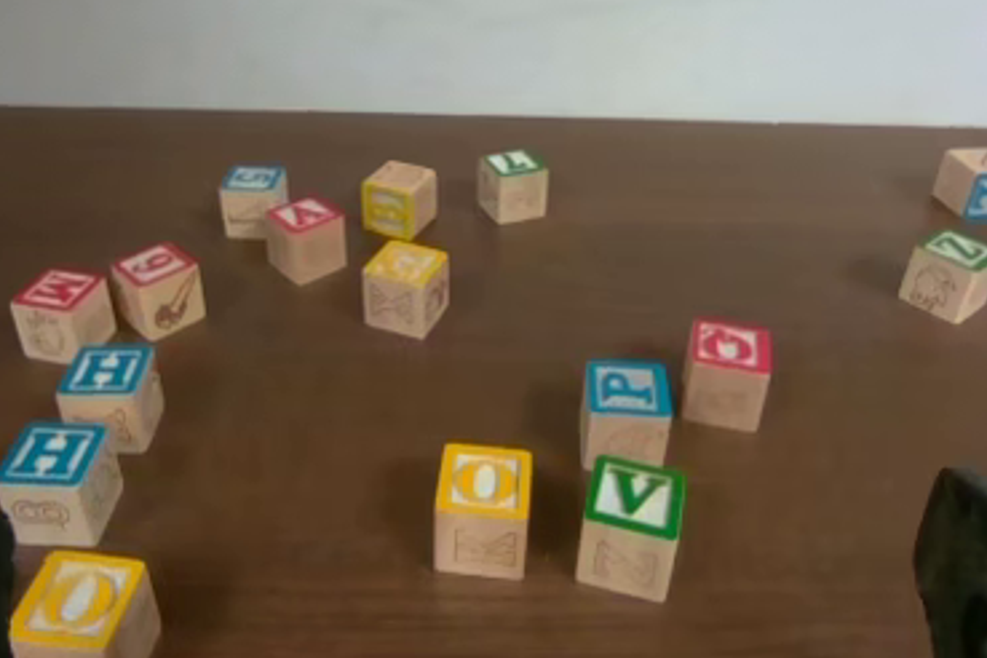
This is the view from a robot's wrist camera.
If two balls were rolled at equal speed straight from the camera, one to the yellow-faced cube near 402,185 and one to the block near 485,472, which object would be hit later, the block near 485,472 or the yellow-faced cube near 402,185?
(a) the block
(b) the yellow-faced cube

b

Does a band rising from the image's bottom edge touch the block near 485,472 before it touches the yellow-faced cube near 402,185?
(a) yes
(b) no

a

